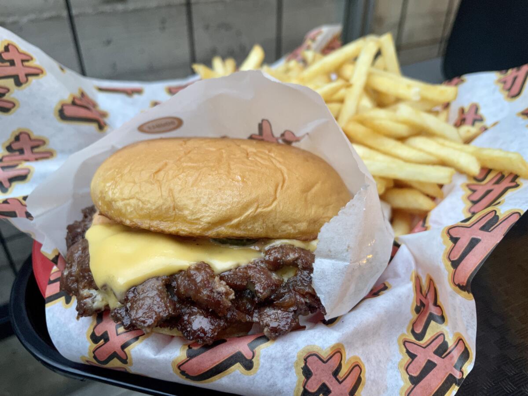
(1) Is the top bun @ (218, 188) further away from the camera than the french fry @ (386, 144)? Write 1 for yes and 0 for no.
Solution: 0
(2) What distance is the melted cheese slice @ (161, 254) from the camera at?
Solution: 20.0 centimeters.
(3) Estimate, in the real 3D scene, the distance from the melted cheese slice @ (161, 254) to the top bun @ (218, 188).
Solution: 3.5 centimeters.
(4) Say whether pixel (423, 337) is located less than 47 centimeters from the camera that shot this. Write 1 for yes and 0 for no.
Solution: 1
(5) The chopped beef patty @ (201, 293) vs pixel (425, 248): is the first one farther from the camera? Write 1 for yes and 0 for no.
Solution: 0
